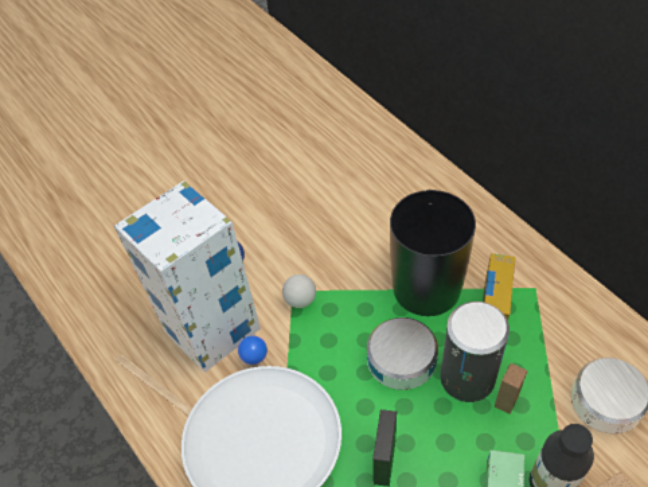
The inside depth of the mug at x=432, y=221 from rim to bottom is 12.9 centimeters.
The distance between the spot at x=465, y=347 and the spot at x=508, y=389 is 8.5 centimeters.
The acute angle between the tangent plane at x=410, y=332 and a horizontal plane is 0°.
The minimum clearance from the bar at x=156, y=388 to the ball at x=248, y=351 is 7.9 centimeters.
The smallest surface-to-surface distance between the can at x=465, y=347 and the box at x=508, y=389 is 0.9 centimeters.
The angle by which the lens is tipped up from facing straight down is 39°.
